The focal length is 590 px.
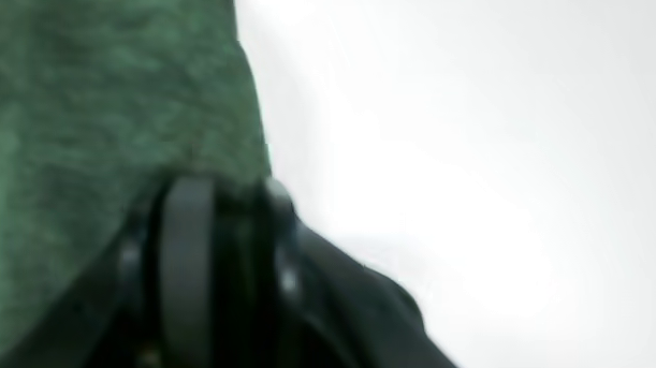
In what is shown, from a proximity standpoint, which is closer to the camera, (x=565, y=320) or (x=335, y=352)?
(x=335, y=352)

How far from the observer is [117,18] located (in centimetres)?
13.4

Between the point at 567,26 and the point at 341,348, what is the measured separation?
4.34 inches

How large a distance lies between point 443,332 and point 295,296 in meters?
0.07

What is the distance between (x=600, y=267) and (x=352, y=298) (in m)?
0.09

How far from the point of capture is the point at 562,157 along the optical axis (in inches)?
5.90

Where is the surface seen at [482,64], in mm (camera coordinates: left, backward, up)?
(-36, -152, 28)

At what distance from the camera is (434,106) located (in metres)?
0.15

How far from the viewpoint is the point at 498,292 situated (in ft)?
0.48

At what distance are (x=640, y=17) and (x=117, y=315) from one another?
139 millimetres

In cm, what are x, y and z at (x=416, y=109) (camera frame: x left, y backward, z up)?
(-2.1, -15.1, 1.7)

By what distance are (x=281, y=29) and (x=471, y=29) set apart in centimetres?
4.6

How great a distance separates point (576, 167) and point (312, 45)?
0.229 feet

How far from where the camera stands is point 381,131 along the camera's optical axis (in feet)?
0.49

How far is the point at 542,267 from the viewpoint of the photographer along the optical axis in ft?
0.48

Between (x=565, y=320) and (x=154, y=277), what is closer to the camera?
(x=154, y=277)

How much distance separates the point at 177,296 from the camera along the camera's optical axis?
0.09m

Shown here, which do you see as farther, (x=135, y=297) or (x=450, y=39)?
(x=450, y=39)

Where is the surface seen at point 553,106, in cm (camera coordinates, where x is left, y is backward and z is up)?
(-5.3, -15.1, 1.8)

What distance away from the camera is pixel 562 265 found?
0.483ft

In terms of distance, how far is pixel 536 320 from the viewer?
14.6cm
